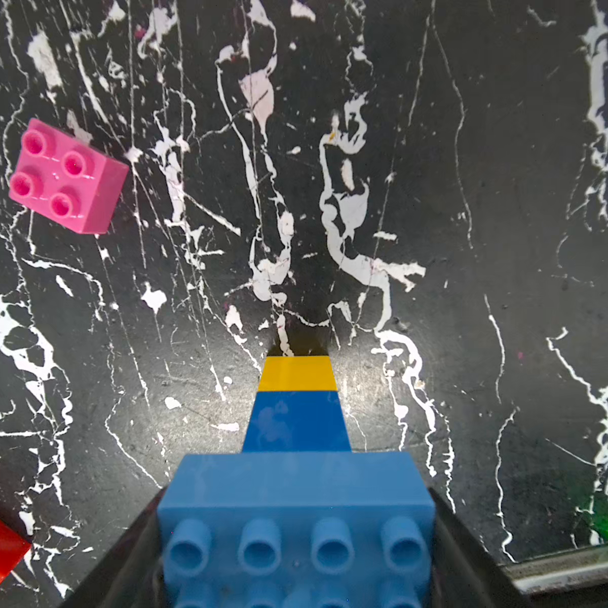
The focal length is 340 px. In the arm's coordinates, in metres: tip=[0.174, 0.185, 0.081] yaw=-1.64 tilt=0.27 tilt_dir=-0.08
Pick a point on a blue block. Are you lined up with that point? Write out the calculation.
Blue block: at (287, 528)
Going straight down, the gripper lands at: (304, 502)
Offset right in the image ≈ -0.004 m
Offset up in the image ≈ 0.013 m, ignoring height (the point only appears below the landing spot because of the viewpoint)
Image right, in the arm's axes = (cos(yaw), sin(yaw)) = (cos(-1.64), sin(-1.64)) = (-0.069, -0.998)
Image up, in the arm's axes = (-sin(yaw), cos(yaw)) = (0.998, -0.069)
Move = offset right * image right + offset up * image up = -0.004 * (-0.069, -0.998) + 0.013 * (0.998, -0.069) = (0.013, 0.003) m
Target = tip + move = (0.174, 0.185) + (0.013, 0.003) = (0.187, 0.188) m
Length of the move = sqrt(0.013^2 + 0.003^2) = 0.013 m
Lined up (within 0.02 m)? 0.013 < 0.02, so yes
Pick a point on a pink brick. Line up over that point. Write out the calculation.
Pink brick: at (68, 182)
Going straight down, the gripper lands at: (304, 502)
Offset right in the image ≈ -0.092 m
Offset up in the image ≈ 0.087 m
Image right, in the arm's axes = (cos(yaw), sin(yaw)) = (cos(-1.64), sin(-1.64)) = (-0.069, -0.998)
Image up, in the arm's axes = (-sin(yaw), cos(yaw)) = (0.998, -0.069)
Move = offset right * image right + offset up * image up = -0.092 * (-0.069, -0.998) + 0.087 * (0.998, -0.069) = (0.093, 0.086) m
Target = tip + move = (0.174, 0.185) + (0.093, 0.086) = (0.267, 0.271) m
Length of the move = sqrt(0.093^2 + 0.086^2) = 0.127 m
Lined up already (within 0.02 m)? 0.127 >= 0.02, so no
